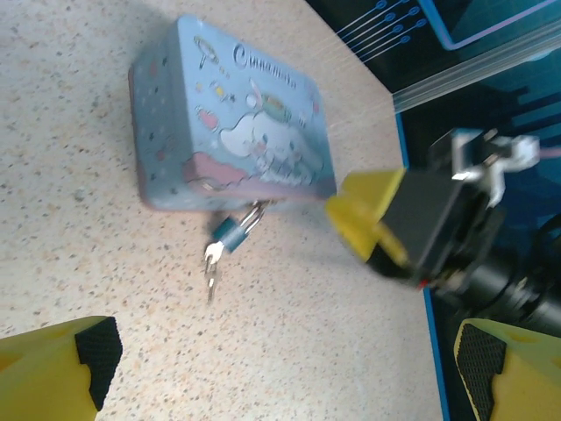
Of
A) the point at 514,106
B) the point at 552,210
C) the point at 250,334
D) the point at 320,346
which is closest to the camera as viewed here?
the point at 250,334

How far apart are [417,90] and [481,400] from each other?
2.832 feet

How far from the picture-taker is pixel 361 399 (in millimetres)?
428

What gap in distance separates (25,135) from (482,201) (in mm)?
283

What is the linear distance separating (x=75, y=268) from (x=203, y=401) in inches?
5.48

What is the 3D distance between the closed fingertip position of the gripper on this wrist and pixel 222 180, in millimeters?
151

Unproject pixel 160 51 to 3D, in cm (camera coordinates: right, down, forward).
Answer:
(-8.5, -11.2, 23.9)

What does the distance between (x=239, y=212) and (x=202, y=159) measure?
12.0 cm

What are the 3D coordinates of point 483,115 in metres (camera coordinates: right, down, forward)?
(0.449, -0.209, 0.747)

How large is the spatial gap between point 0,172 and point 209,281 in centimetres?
16.3

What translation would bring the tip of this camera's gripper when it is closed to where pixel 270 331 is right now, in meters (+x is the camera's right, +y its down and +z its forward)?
(-0.011, 0.084, 0.241)

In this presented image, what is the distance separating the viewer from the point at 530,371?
0.217 ft

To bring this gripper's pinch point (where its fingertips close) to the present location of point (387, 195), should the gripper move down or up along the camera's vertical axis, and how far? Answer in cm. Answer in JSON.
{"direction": "up", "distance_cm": 4.3}

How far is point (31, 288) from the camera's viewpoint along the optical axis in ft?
0.64

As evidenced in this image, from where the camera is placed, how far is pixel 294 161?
29.9cm

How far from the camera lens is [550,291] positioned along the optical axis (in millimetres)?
228

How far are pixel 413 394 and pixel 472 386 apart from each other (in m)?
0.55

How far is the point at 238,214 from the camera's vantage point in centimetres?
33.3

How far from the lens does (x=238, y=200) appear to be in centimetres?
26.7

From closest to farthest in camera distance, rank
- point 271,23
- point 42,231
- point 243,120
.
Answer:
point 42,231 → point 243,120 → point 271,23

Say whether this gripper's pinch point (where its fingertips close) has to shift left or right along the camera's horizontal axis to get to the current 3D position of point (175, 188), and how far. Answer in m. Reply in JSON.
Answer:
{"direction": "left", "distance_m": 0.072}

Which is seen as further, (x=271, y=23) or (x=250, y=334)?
(x=271, y=23)

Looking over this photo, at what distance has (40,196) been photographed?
209mm

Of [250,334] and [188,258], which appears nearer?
[188,258]

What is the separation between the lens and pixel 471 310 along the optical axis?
9.66 inches

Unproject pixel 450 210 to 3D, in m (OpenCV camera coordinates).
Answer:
(0.100, 0.000, 0.198)

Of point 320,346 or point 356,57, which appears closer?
point 320,346
